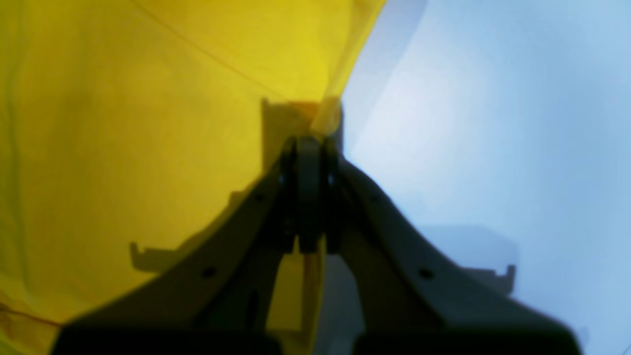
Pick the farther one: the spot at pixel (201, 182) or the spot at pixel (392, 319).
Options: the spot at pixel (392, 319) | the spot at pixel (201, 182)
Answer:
the spot at pixel (201, 182)
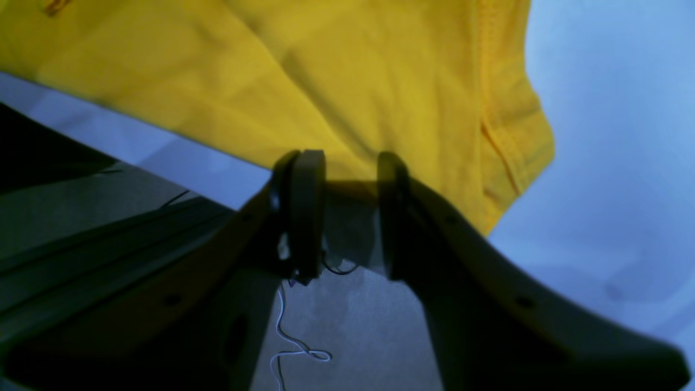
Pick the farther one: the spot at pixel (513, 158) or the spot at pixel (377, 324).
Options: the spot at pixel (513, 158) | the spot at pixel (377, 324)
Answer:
the spot at pixel (377, 324)
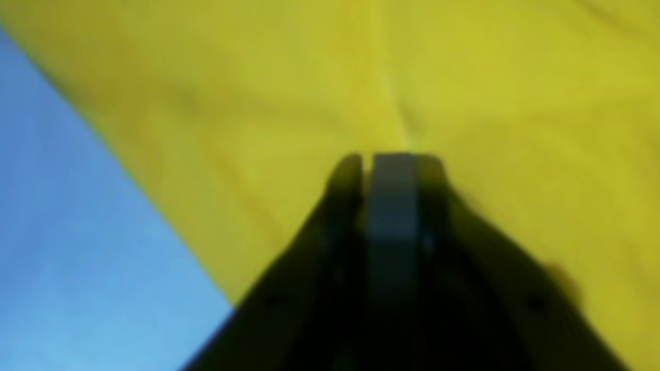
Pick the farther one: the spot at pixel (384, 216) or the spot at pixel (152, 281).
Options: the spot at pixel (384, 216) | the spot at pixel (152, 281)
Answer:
the spot at pixel (152, 281)
